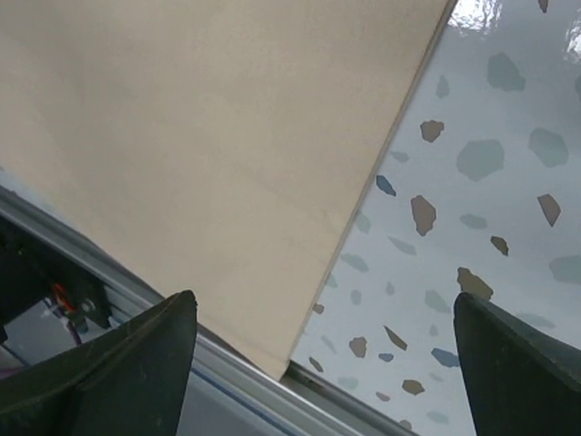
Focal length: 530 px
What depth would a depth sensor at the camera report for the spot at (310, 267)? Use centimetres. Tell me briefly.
The spot at (310, 267) sits about 29.6 centimeters away.
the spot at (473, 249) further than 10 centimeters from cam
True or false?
True
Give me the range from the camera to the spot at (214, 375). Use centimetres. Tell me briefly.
Looks like 46.4 centimeters.
